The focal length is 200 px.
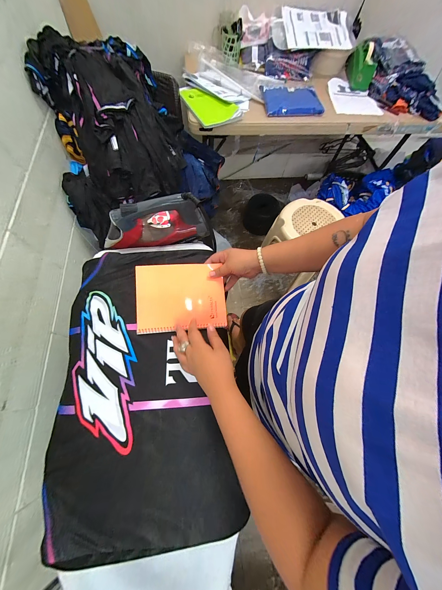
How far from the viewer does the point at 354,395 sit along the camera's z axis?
143 mm

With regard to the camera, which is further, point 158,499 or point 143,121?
point 143,121

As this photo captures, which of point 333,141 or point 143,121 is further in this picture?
point 333,141

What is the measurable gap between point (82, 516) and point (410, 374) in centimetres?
49.9

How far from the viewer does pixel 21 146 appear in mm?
553

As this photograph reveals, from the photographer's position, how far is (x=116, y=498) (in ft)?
1.094

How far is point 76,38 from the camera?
0.854 m

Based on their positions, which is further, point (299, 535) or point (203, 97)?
point (203, 97)

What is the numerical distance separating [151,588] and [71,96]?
48.01 inches

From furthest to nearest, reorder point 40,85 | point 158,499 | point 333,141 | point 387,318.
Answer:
point 333,141, point 40,85, point 158,499, point 387,318

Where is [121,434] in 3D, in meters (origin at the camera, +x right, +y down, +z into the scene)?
(-0.185, 0.260, 0.378)

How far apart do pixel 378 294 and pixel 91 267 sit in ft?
1.956

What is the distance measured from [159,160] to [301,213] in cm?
63.8

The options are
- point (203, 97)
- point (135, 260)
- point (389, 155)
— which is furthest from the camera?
point (389, 155)

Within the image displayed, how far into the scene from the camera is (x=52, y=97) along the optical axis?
66.6 centimetres

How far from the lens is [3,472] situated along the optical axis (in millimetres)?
433

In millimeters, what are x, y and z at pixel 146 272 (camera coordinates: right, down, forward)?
(-168, -51, 460)

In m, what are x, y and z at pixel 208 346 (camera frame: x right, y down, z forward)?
(-0.022, 0.094, 0.368)

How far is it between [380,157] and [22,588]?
2.094m

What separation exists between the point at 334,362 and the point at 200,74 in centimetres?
127.6

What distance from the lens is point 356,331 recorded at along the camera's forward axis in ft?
0.535

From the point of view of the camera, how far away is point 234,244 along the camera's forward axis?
1.478 m

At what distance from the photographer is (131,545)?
32.3 centimetres
